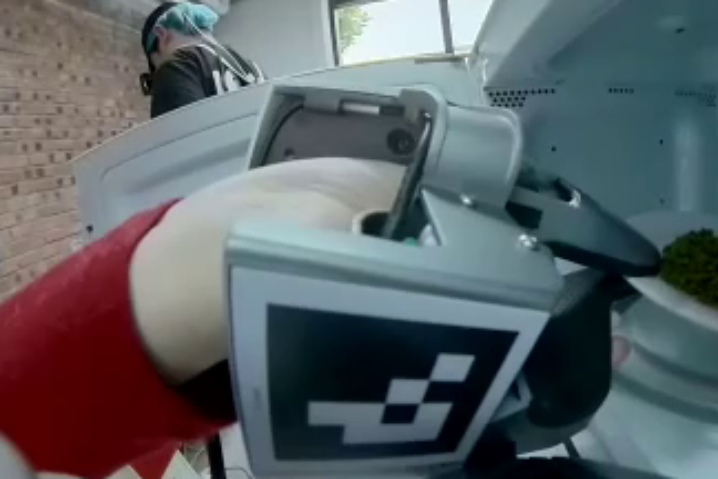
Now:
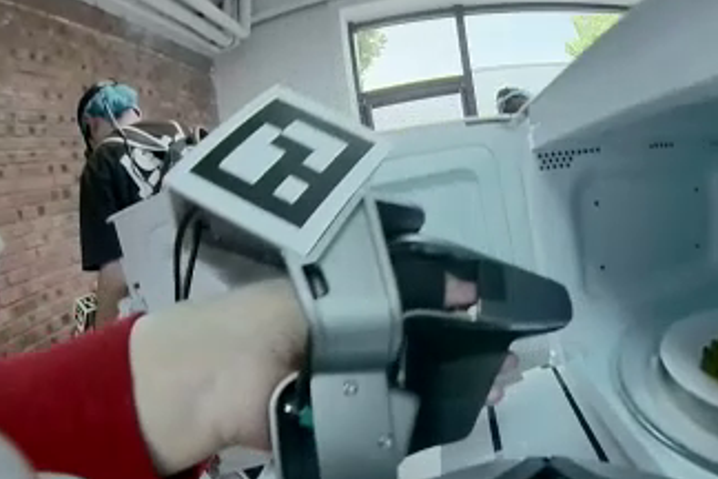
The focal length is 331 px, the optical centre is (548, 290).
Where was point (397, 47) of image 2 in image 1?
[378, 25]
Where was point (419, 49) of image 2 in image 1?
[401, 26]
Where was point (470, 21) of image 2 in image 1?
out of view
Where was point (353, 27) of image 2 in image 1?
[334, 4]
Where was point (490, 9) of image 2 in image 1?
out of view
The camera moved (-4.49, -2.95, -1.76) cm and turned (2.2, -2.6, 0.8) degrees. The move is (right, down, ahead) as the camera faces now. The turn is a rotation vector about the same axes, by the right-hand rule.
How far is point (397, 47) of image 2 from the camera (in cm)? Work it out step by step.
In image 1: (378, 25)
Lens distortion: too large to triangulate
Depth by eye ≈ 188.6 cm
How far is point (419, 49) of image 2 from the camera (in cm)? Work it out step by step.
In image 1: (401, 26)
Lens distortion: too large to triangulate
Depth by eye ≈ 192.9 cm
